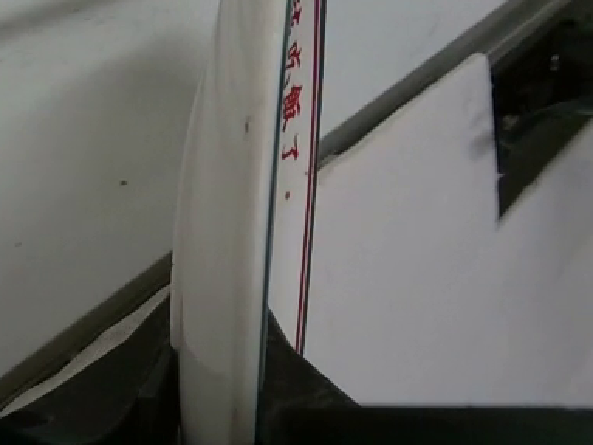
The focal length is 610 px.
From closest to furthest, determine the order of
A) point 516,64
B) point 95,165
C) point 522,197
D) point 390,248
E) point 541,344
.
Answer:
point 95,165 < point 390,248 < point 516,64 < point 522,197 < point 541,344

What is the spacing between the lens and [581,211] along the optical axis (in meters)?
0.561

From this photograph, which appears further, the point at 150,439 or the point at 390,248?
the point at 390,248

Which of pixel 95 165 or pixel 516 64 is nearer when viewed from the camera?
pixel 95 165

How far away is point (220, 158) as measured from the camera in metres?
0.087

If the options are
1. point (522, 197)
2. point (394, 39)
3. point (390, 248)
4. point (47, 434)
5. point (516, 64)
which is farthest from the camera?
point (522, 197)

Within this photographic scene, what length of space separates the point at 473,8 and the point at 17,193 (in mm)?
300

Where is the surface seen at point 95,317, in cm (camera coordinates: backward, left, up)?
(-22.3, 7.6, -3.6)

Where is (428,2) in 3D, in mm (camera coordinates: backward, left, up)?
(-348, -72, 122)

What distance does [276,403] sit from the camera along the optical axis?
8.0 centimetres

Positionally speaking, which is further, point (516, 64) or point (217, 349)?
point (516, 64)

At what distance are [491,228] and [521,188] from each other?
46 millimetres

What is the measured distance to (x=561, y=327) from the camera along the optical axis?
22.78 inches

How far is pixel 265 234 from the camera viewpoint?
0.084 m

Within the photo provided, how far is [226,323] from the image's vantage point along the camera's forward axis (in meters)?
0.084

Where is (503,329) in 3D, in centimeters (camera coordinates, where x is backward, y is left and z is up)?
(-48.8, -16.1, -8.4)

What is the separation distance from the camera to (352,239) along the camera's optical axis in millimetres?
328

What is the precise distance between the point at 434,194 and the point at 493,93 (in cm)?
8.3

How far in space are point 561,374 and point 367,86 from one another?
413 mm

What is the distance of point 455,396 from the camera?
448mm

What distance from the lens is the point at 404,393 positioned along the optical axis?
1.297ft

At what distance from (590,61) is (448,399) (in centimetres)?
24.8

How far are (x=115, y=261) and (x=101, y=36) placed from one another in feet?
0.264
